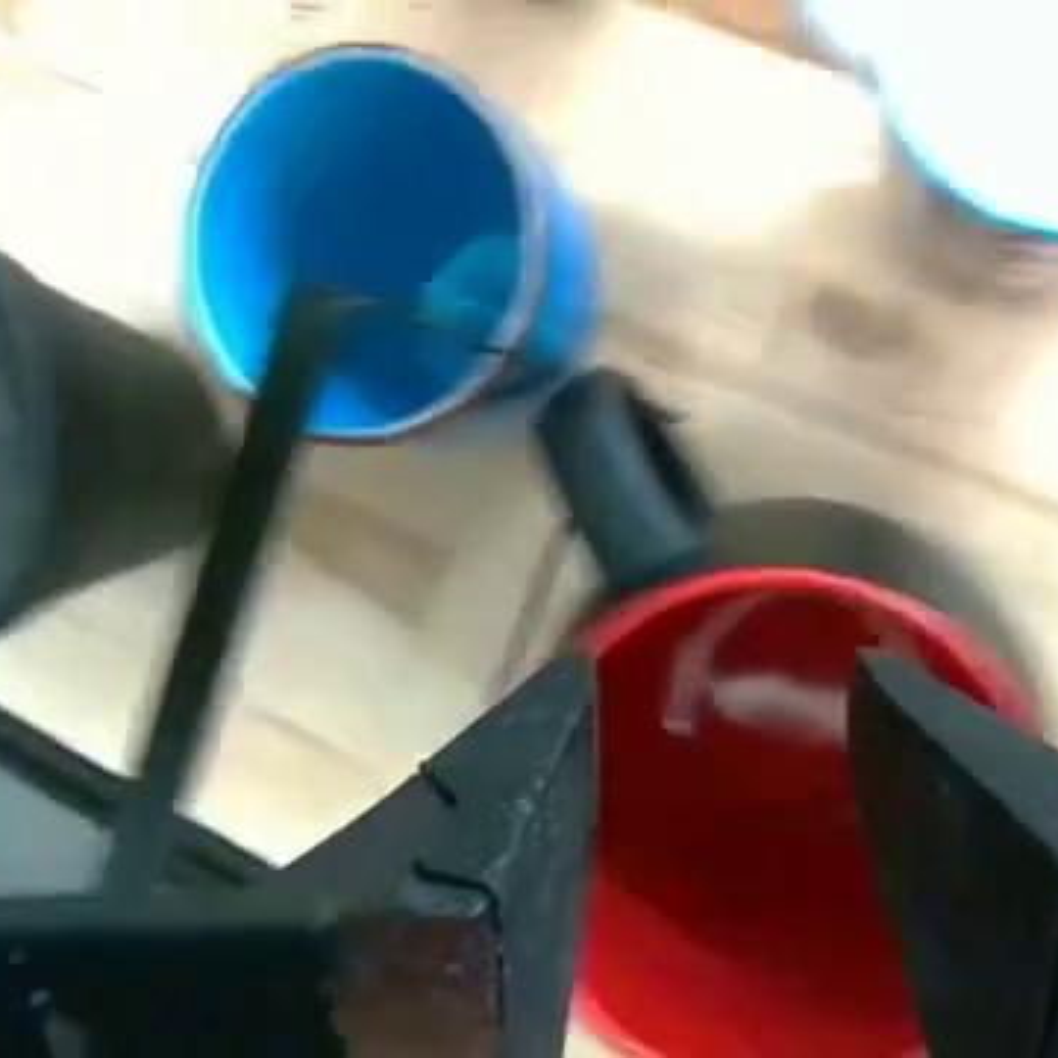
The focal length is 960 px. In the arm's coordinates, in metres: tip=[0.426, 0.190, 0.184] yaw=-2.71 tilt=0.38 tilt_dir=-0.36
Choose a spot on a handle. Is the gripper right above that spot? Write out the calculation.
Handle: at (624, 474)
Going straight down, the gripper lands at: (842, 537)
Error right in the image ~ -0.032 m
Error up in the image ~ 0.022 m
Image right, in the arm's axes = (cos(yaw), sin(yaw)) = (cos(-2.71), sin(-2.71)) = (-0.908, -0.418)
Image up, in the arm's axes = (-sin(yaw), cos(yaw)) = (0.418, -0.908)
Move = error right * image right + error up * image up = -0.032 * (-0.908, -0.418) + 0.022 * (0.418, -0.908) = (0.038, -0.007) m
New position = tip + move = (0.426, 0.190) + (0.038, -0.007) = (0.464, 0.183) m
Distance to move = sqrt(0.038**2 + (-0.007)**2) = 0.039 m
Lined up (within 0.02 m)? 0.039 >= 0.02, so no
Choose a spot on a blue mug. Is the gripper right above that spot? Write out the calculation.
Blue mug: at (380, 192)
Going straight down, the gripper lands at: (842, 537)
Error right in the image ~ -0.122 m
Error up in the image ~ 0.097 m
Image right, in the arm's axes = (cos(yaw), sin(yaw)) = (cos(-2.71), sin(-2.71)) = (-0.908, -0.418)
Image up, in the arm's axes = (-sin(yaw), cos(yaw)) = (0.418, -0.908)
Move = error right * image right + error up * image up = -0.122 * (-0.908, -0.418) + 0.097 * (0.418, -0.908) = (0.151, -0.037) m
New position = tip + move = (0.426, 0.190) + (0.151, -0.037) = (0.577, 0.153) m
Distance to move = sqrt(0.151**2 + (-0.037)**2) = 0.155 m
Lined up (within 0.02 m)? 0.155 >= 0.02, so no
